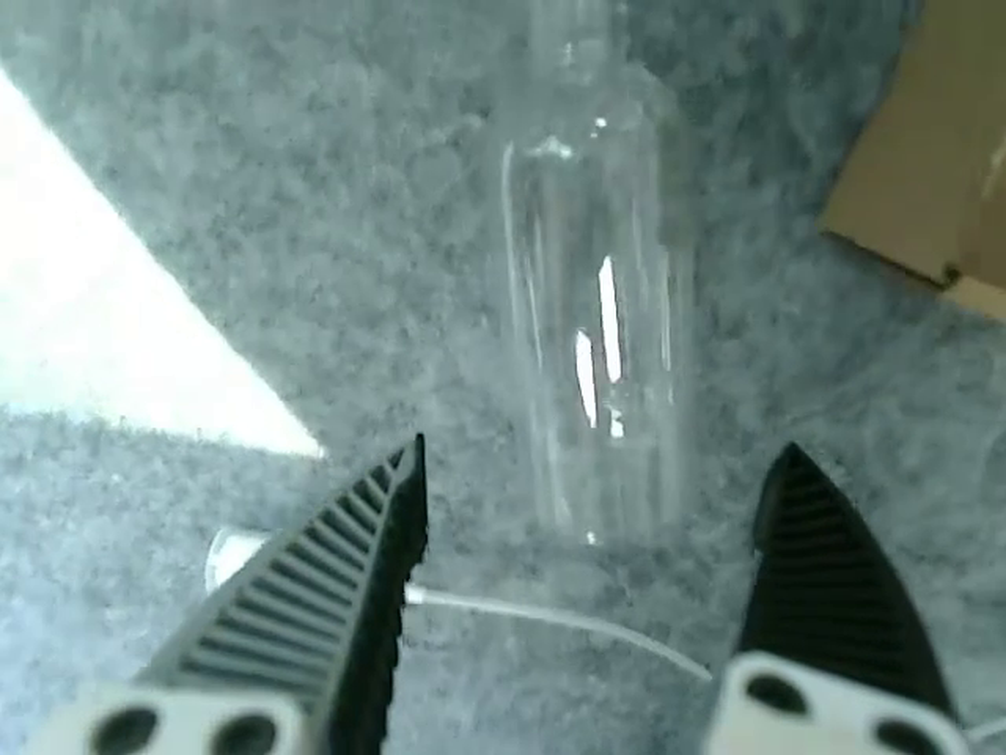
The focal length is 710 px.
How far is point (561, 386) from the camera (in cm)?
17.9
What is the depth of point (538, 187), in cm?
15.8
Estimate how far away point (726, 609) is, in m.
0.211
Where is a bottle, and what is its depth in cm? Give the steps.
Pixel: (594, 235)
Endpoints: (506, 277), (692, 264)
Size in pixels = sqrt((692 - 506)^2 + (277 - 264)^2) = 186 px
Actual size: about 4.4 cm
Depth = focal length * actual size / size in pixels = 710 * 4.4 / 186 = 16.8 cm
